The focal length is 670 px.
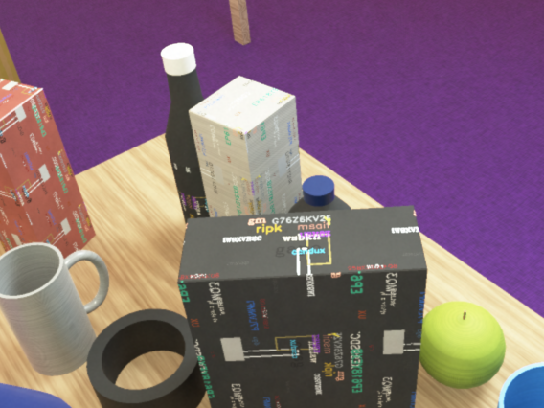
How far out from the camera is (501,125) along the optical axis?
2.34m

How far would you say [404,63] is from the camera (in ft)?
8.88

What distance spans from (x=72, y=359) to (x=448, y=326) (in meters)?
0.35

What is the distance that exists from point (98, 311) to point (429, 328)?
1.128 feet

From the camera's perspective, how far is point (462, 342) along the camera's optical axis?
1.835ft

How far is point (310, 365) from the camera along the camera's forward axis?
51.1 cm

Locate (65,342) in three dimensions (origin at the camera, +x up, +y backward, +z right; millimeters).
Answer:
(-129, -627, -193)

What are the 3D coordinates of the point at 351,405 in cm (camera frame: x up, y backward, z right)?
(-16.4, -54.6, 6.5)

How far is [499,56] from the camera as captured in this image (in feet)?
8.79

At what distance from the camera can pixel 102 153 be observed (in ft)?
7.96

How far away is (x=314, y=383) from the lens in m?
0.53

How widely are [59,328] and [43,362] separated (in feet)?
0.15

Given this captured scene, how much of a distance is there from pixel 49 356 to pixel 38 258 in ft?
0.31

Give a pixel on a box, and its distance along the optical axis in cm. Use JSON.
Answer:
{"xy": [248, 149], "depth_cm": 58.5}

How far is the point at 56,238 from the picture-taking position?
73.9 cm

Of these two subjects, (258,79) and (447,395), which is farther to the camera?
(258,79)
